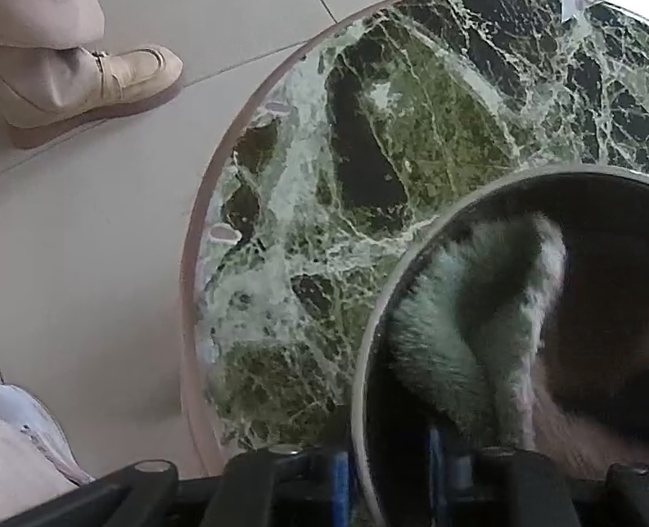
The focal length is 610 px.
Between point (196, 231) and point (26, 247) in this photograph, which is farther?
point (26, 247)

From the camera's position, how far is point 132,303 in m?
0.683

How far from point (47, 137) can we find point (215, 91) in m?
0.238

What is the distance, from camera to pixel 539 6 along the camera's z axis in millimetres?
242

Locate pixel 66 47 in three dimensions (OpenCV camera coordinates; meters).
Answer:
(-0.295, -0.242, 0.617)

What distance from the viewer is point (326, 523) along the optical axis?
95 millimetres

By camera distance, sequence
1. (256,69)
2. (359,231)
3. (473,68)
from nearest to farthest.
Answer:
(359,231) → (473,68) → (256,69)

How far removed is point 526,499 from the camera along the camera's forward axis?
0.078 m

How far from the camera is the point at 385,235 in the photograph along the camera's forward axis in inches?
8.02

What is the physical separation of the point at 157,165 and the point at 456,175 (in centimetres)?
59.3

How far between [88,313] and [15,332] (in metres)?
0.099

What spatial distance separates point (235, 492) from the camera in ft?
0.284

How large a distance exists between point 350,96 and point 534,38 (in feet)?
0.284

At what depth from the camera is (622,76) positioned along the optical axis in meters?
0.232

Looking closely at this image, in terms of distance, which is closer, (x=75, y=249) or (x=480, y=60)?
(x=480, y=60)

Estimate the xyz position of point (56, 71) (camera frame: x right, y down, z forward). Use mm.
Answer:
(-323, -227, 655)

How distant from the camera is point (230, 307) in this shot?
0.193m

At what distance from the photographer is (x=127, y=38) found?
0.807 m

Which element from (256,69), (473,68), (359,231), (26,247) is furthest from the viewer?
(256,69)

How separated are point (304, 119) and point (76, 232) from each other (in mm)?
575

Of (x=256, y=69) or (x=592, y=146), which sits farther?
(x=256, y=69)

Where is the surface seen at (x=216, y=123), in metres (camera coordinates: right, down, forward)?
(-0.140, -0.178, 0.762)

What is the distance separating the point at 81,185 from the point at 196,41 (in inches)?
10.08
